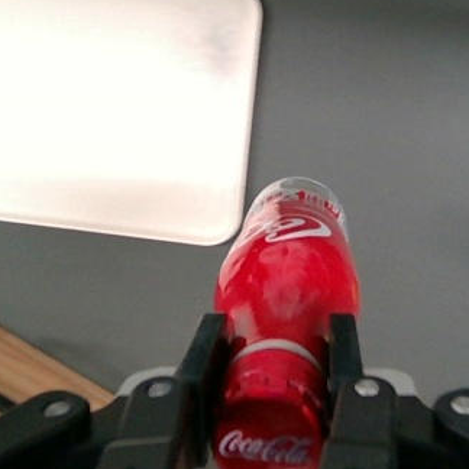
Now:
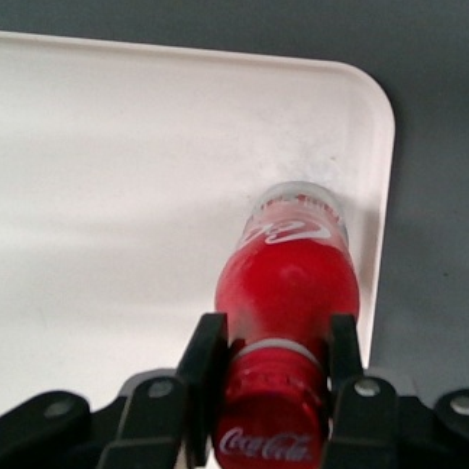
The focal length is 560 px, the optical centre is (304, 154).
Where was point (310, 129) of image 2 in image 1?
[218, 17]
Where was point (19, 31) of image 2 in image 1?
out of view
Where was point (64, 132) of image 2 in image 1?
[85, 16]
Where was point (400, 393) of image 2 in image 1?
on the gripper
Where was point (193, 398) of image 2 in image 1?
on the gripper
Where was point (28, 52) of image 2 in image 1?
out of view
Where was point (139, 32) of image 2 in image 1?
out of view
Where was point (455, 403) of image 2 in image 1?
on the gripper
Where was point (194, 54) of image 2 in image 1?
out of view
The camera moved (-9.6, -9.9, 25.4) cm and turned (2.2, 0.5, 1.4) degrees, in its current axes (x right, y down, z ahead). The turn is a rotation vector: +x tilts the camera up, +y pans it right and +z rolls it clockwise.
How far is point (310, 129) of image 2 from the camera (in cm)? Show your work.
Match in image 1: (218, 17)
Lens distortion: small
Corrected for the turn = (218, 17) rotated by (-2.2, -0.5, -1.4) degrees = (211, 42)
Parallax in x = 211 - 310 = -99 px
Pixels from centre = 211 - 304 = -93 px
Depth = (focal length * move right - pixels from centre * move ahead) / parallax = (560 * (-9.6) - (-93) * 25.4) / (-99) = (-5376 - (-2362.2)) / (-99) = -3013.8 / (-99) = 30.4 cm
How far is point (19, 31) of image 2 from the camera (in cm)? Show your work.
Match in image 1: out of view, so can't triangulate
Depth by eye ~ 29.5 cm
